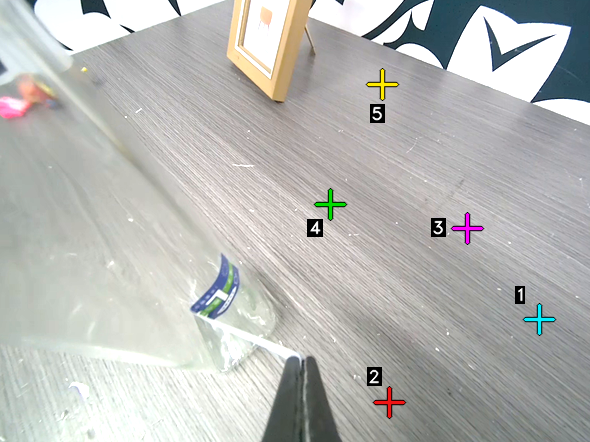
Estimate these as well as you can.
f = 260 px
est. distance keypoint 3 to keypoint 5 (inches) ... 9.5
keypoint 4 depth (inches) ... 9.8
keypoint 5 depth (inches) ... 14.5
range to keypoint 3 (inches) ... 8.8
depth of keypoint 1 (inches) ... 7.0
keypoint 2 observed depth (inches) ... 6.2
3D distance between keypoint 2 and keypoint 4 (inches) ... 6.0
